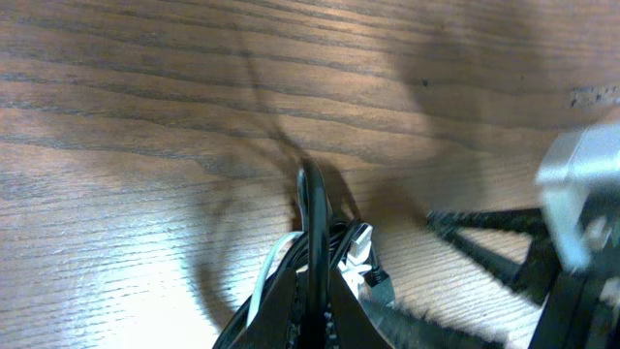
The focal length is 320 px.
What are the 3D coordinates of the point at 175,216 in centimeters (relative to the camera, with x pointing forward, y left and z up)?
(15.4, 6.7, -2.1)

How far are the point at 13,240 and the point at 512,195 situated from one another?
317mm

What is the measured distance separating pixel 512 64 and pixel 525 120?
1.86 inches

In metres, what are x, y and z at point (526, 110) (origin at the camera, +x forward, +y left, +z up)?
(0.254, -0.175, 0.053)

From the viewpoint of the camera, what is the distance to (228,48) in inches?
6.13

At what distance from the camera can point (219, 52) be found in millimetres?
154

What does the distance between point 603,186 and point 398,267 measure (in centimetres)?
13.7

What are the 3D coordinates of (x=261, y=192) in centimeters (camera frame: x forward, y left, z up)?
(17.0, 2.8, -1.0)

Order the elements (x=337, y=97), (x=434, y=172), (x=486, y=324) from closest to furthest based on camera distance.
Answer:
1. (x=337, y=97)
2. (x=434, y=172)
3. (x=486, y=324)

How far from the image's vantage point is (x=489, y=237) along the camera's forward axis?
0.251m

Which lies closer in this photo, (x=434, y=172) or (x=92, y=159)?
(x=92, y=159)

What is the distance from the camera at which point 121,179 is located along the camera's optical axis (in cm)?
14.3

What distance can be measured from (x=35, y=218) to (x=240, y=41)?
12.1 centimetres

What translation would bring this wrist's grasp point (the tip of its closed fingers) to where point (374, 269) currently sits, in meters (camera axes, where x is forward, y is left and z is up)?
(0.109, -0.041, -0.028)

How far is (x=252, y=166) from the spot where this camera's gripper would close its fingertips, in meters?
0.087

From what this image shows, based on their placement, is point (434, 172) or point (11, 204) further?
point (434, 172)

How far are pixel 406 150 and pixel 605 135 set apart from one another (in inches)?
4.39

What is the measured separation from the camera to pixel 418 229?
21.9 cm

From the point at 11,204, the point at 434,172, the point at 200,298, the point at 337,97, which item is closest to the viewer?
the point at 11,204

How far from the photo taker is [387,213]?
0.207 meters

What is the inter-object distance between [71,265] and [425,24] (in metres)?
0.237

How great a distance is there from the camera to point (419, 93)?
207mm

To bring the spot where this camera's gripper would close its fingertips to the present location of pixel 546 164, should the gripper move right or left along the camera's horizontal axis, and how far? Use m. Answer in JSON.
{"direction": "right", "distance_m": 0.078}

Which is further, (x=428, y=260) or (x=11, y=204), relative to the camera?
(x=428, y=260)

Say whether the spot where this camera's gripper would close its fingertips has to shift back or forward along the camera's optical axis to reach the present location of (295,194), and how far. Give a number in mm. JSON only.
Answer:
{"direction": "forward", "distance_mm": 83}

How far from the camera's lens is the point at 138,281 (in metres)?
0.150

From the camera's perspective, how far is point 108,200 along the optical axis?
0.141 metres
